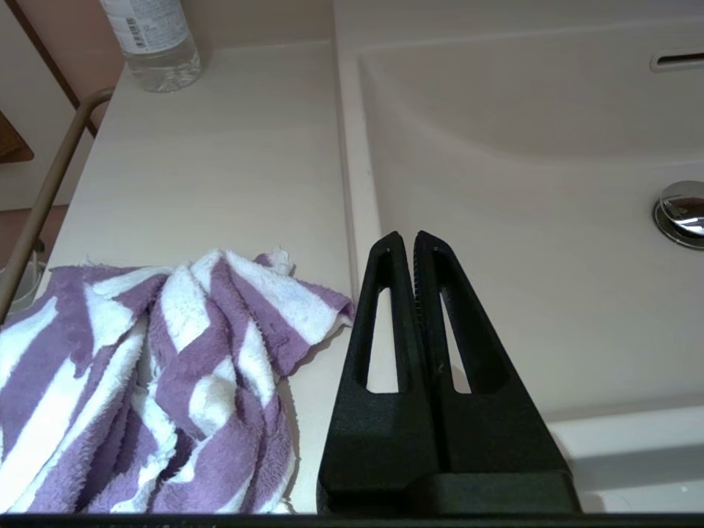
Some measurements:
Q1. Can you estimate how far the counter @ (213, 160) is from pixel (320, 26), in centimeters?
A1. Straight-line distance, pixel (320, 26) to the counter @ (213, 160): 19.7 cm.

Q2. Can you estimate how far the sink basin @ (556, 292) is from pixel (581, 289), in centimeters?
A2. Straight-line distance, pixel (581, 289) to the sink basin @ (556, 292): 2.1 cm.

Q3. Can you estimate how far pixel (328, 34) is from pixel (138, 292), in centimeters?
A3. Straight-line distance, pixel (138, 292) to pixel (328, 34): 35.1 cm.

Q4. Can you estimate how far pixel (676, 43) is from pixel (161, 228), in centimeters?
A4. Straight-line distance, pixel (161, 228) to pixel (676, 43): 44.8 cm.

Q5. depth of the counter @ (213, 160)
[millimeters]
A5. The counter @ (213, 160) has a depth from the camera of 406 mm.

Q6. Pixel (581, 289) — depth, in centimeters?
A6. In camera coordinates, pixel (581, 289) has a depth of 36.6 cm.

